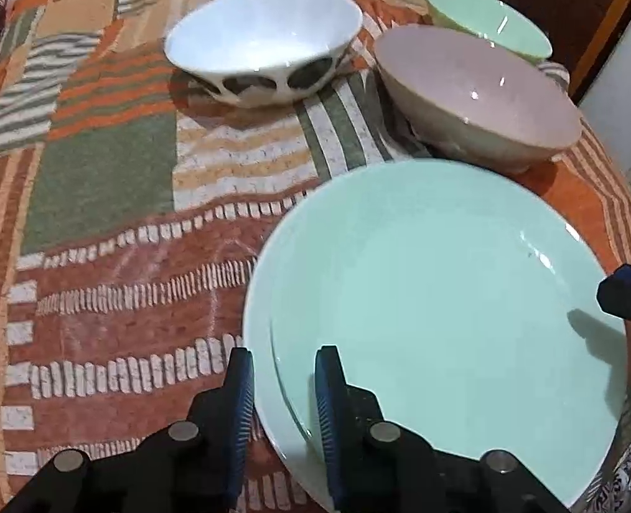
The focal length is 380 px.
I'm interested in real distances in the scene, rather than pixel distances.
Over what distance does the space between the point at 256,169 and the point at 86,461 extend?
0.182 meters

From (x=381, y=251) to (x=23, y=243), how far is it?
0.699ft

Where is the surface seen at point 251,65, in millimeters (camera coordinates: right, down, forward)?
(-50, -155, 279)

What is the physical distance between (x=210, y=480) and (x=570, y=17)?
88.80 inches

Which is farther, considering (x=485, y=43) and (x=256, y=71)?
(x=485, y=43)

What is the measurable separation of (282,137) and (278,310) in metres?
0.126

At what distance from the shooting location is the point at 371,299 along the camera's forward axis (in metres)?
0.163

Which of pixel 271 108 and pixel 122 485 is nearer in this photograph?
pixel 122 485

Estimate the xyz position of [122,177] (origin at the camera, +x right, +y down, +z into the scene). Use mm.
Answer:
(-121, -50, 216)

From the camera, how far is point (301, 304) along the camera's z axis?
15.1cm

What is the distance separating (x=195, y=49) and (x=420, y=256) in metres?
0.222

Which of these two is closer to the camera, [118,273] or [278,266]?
[278,266]

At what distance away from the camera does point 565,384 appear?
5.73 inches

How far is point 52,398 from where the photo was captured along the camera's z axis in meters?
0.149

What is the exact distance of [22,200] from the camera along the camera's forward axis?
8.00 inches

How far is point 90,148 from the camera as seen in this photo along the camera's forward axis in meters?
0.228

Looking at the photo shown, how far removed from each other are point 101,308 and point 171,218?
0.205ft

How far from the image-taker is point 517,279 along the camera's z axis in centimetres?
17.8

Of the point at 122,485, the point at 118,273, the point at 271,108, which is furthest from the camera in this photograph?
the point at 271,108

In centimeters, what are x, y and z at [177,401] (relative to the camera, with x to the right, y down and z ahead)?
(-6.3, 6.7, 15.8)

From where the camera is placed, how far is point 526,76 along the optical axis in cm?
25.5

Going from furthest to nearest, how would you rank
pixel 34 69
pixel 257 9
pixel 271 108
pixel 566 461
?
pixel 34 69 > pixel 257 9 > pixel 271 108 > pixel 566 461

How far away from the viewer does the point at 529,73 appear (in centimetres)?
25.4
